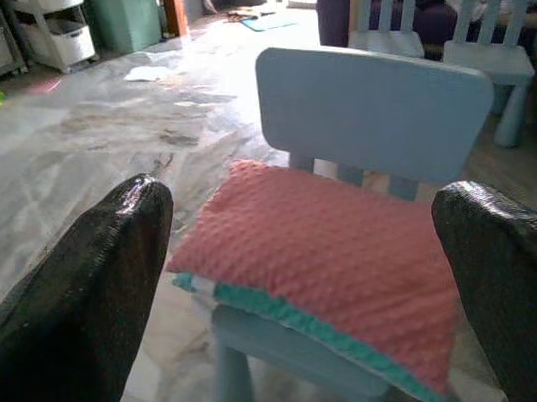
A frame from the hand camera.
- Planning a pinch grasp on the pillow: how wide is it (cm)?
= 24.2
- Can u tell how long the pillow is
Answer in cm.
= 41.2
